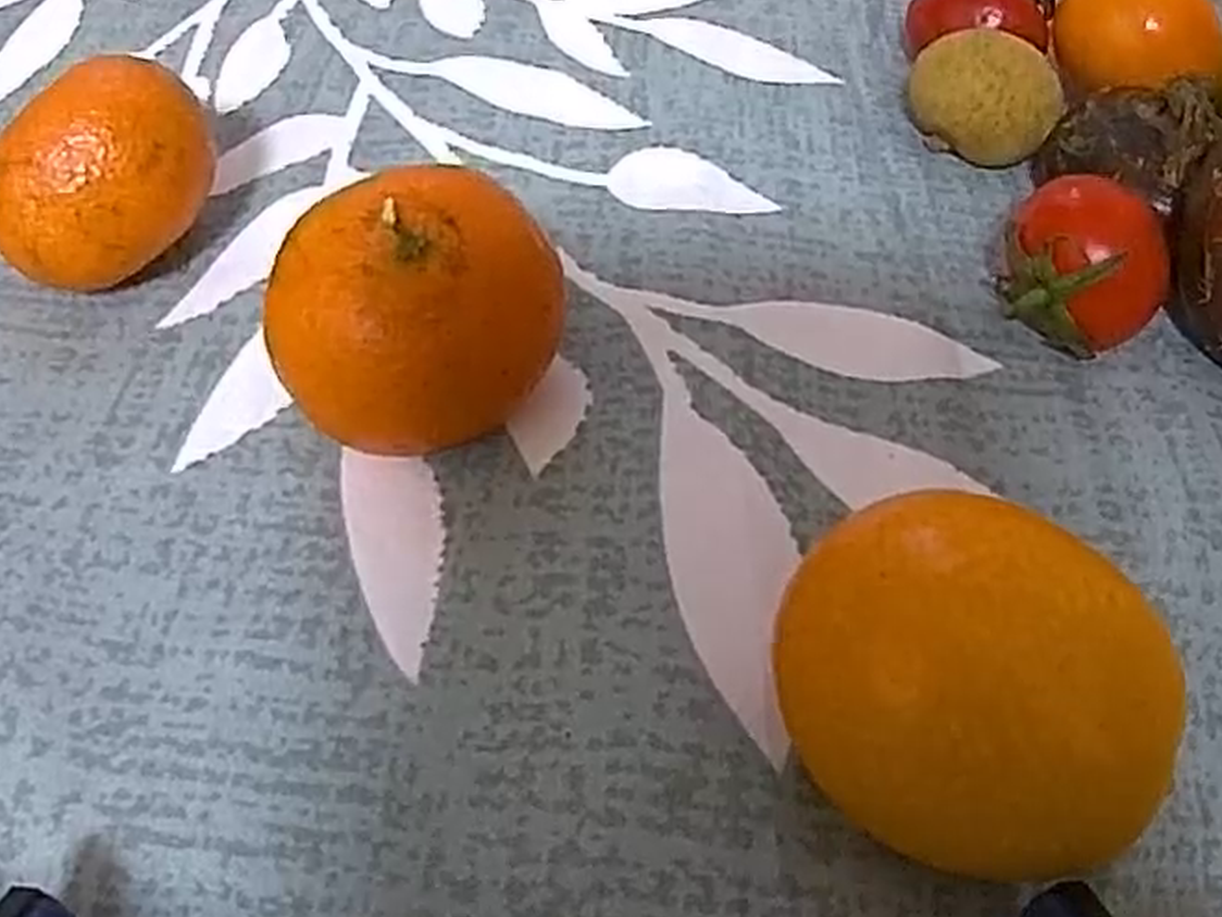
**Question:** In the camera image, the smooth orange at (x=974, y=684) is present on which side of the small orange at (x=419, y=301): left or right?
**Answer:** Right

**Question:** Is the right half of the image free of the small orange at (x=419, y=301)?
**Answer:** Yes

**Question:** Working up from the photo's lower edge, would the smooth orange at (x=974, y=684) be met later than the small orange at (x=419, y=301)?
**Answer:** No

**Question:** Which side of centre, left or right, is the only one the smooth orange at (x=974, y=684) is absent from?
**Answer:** Left

